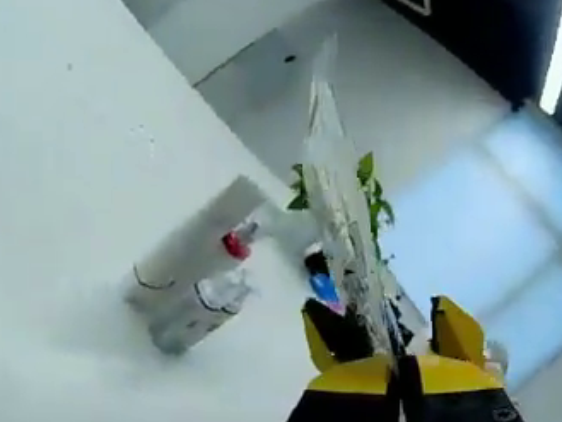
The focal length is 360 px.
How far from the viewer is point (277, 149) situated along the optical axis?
114.90 inches

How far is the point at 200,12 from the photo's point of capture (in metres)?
2.483

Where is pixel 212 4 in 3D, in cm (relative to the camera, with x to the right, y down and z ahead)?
(-63.9, -155.3, 245.8)

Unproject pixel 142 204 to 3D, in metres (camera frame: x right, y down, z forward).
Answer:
(-0.207, -0.008, 0.504)

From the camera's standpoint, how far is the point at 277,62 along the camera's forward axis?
127.38 inches

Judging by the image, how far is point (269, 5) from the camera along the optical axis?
262.4 centimetres

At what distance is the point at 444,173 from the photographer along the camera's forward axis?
92.27 inches

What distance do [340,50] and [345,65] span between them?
0.687 ft

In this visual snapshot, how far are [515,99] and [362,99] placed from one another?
124.6cm

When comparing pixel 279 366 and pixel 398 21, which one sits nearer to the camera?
pixel 279 366

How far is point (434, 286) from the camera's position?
2.145 meters

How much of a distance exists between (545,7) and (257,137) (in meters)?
2.496

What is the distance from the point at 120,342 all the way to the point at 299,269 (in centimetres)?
80.3

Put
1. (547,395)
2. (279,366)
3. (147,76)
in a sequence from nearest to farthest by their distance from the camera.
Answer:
1. (279,366)
2. (147,76)
3. (547,395)

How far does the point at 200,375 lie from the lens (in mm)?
373

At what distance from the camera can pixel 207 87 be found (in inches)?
137.13

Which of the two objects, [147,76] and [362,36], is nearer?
[147,76]
